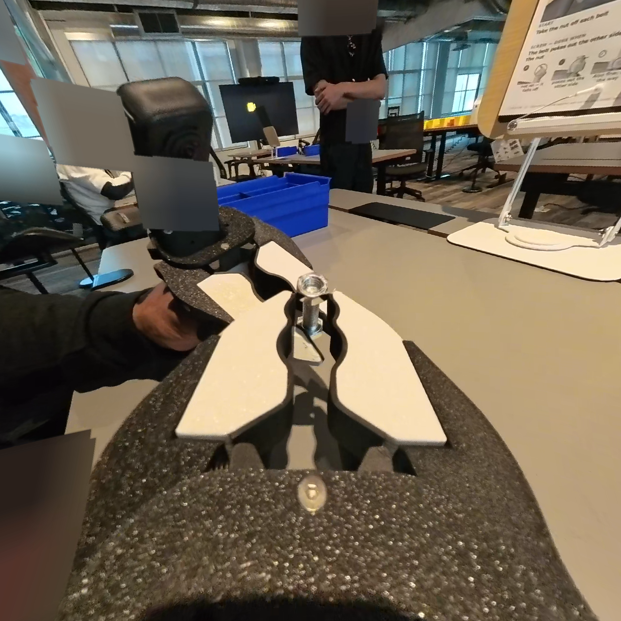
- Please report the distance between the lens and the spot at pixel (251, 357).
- 8.3 cm
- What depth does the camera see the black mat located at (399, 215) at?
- 61.5 cm
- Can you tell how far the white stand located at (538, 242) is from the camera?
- 39.9 cm
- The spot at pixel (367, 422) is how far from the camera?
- 6.5 cm
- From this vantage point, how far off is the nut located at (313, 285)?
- 14.4 cm
